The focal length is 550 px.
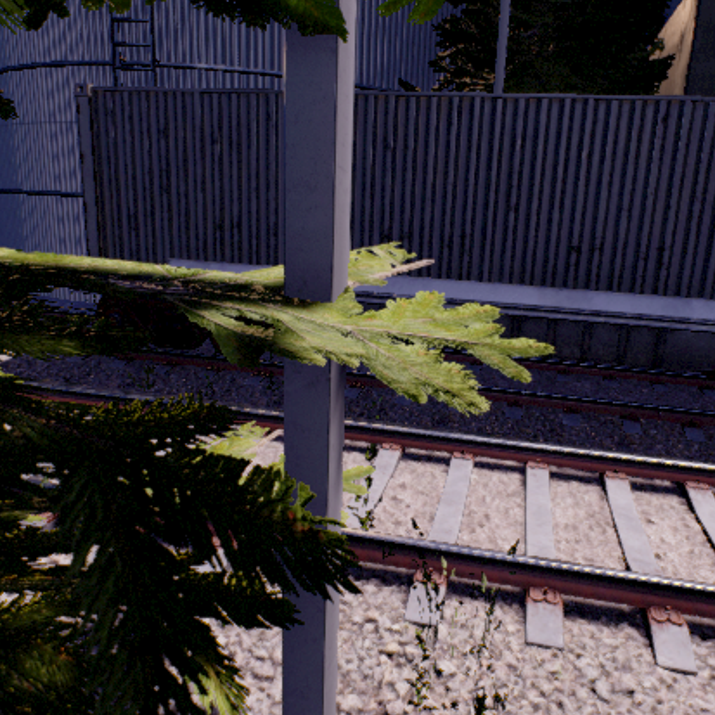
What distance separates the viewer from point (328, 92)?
5.76 feet

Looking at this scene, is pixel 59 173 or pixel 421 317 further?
pixel 59 173

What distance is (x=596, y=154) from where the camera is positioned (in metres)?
6.58

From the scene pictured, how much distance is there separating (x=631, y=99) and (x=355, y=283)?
6076 mm

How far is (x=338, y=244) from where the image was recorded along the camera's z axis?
6.27ft

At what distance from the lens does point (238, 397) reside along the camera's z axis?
8.09m

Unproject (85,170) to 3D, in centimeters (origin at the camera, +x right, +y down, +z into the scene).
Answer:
(-398, -280, 869)

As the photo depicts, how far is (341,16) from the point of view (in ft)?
5.26

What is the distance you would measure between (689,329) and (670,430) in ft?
4.49

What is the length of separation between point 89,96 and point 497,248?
6.29 meters

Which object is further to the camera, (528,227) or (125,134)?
(125,134)

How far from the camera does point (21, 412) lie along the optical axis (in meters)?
0.93

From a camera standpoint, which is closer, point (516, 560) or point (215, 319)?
point (215, 319)

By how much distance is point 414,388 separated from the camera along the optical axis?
145 cm

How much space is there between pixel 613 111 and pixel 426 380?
648 cm

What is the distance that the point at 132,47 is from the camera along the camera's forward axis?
13.6 m

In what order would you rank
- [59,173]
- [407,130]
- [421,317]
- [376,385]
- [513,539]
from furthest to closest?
[59,173], [376,385], [407,130], [513,539], [421,317]

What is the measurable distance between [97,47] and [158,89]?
7.62 m

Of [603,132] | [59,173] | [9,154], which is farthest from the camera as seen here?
[9,154]

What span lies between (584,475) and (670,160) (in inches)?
158

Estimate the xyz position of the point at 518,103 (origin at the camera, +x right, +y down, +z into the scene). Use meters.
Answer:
(2.04, -3.20, 6.70)

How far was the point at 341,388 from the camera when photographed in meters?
2.12

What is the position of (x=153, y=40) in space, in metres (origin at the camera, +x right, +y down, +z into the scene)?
(-4.60, -7.29, 13.15)
